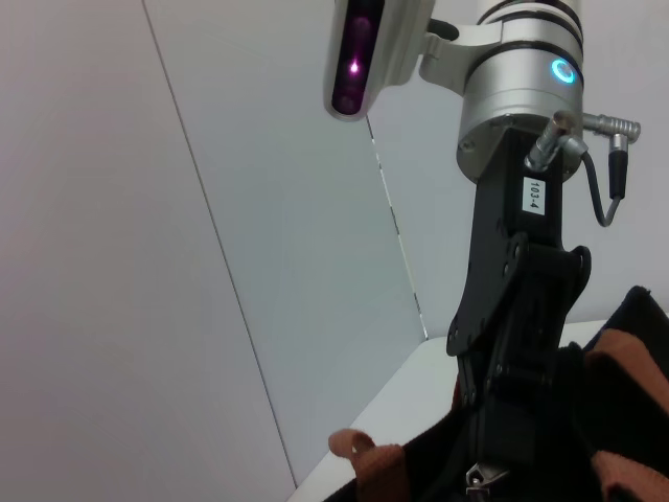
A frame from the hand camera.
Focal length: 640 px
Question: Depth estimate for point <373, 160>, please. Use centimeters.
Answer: 92.2

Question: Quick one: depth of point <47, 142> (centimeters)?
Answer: 45.8

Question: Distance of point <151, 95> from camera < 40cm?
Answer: no

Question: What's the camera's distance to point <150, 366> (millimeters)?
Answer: 501

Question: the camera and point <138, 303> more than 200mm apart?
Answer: yes

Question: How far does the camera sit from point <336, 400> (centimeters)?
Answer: 72.3

